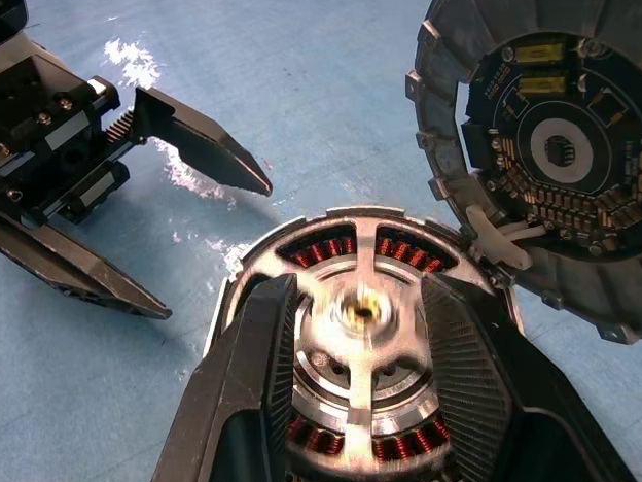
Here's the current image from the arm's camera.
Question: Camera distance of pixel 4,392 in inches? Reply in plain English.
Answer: Estimated at 6.1 in.

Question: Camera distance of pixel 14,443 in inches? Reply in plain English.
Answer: Estimated at 5.7 in.

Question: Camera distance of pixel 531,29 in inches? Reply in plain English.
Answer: Estimated at 3.0 in.

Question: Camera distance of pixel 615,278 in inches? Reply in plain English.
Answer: Estimated at 3.4 in.

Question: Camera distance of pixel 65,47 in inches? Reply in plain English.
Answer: Estimated at 12.6 in.

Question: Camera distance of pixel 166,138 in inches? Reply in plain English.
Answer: Estimated at 7.7 in.

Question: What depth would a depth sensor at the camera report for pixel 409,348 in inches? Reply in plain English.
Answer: Approximately 3.9 in.

